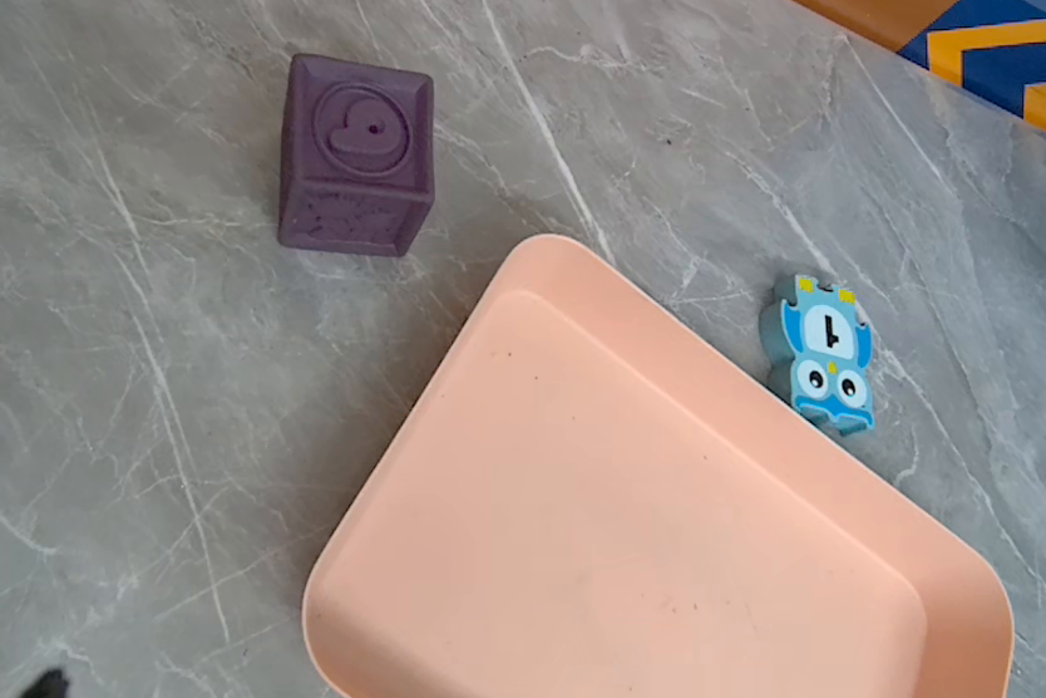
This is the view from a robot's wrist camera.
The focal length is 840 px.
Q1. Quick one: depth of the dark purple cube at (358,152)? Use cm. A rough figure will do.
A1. 32 cm.

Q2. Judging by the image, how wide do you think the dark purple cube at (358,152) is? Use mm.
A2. 57 mm.

